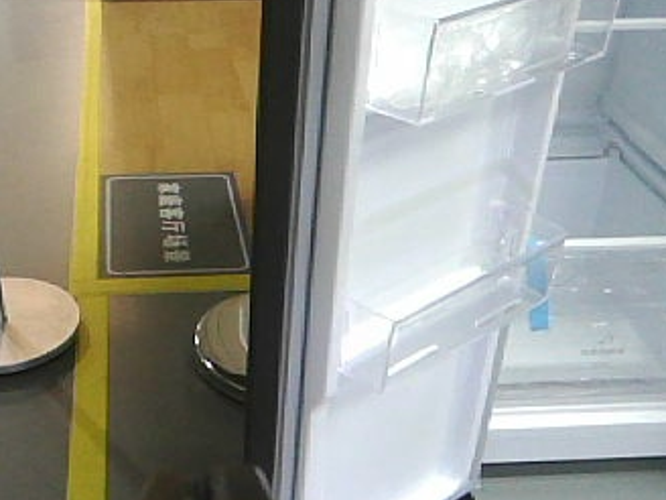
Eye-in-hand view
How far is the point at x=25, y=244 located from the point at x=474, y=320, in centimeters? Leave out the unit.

114.5

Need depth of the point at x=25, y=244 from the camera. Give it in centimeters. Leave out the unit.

194.3

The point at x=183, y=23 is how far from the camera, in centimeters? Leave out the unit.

322.1

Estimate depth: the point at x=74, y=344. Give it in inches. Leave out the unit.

65.3

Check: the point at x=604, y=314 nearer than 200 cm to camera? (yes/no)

yes

